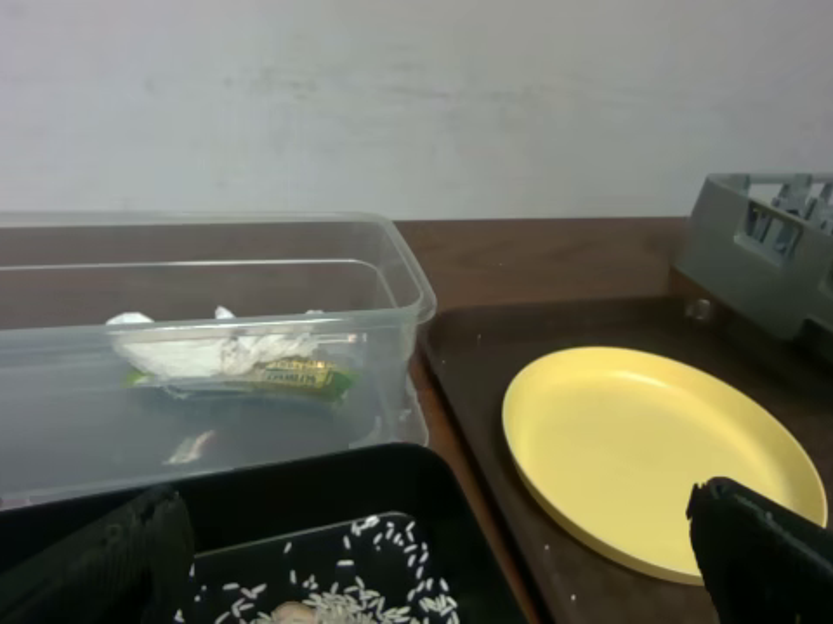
How far is the pale-yellow plate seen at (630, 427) in front of your fingers, counting only the direction they point? I need it in meters. Digits only. 0.228
Where's the pale-yellow plate relative to the claw, left or right? right
